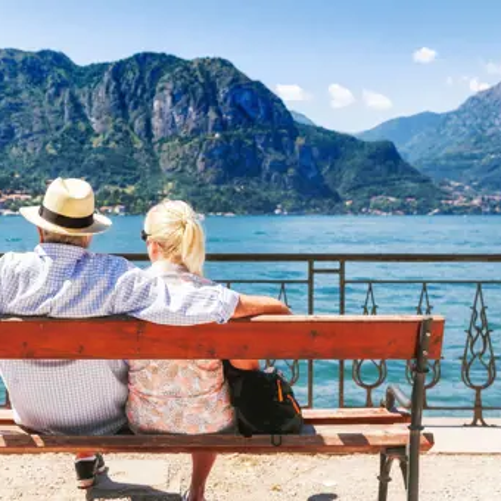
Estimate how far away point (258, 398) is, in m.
3.021
